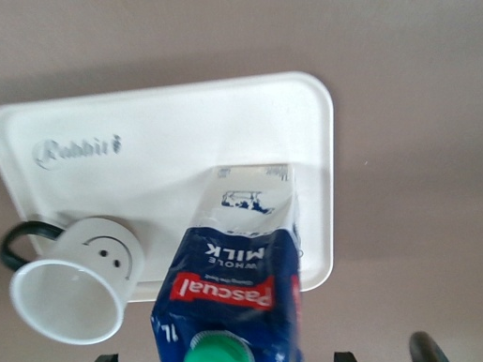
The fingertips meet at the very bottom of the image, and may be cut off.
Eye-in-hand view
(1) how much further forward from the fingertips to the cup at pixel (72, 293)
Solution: 197mm
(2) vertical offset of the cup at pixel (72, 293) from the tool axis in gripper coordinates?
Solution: Down by 30mm
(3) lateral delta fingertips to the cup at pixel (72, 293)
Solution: Left by 166mm
